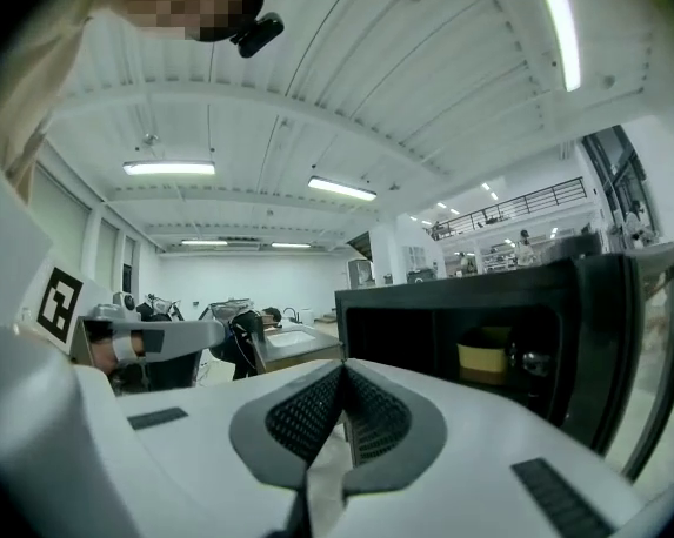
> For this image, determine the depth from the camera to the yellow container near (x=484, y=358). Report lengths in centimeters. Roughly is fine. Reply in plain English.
The yellow container near (x=484, y=358) sits 24cm from the camera.
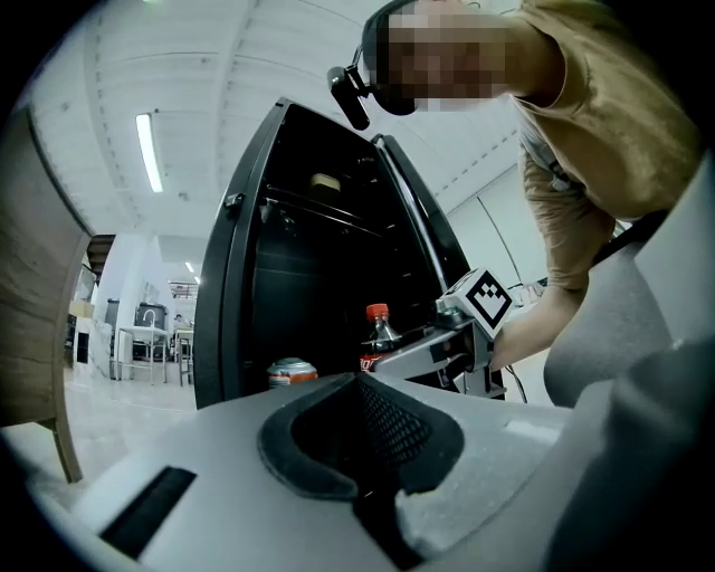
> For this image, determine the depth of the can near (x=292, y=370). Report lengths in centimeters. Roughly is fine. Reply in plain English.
The can near (x=292, y=370) sits 17cm from the camera.
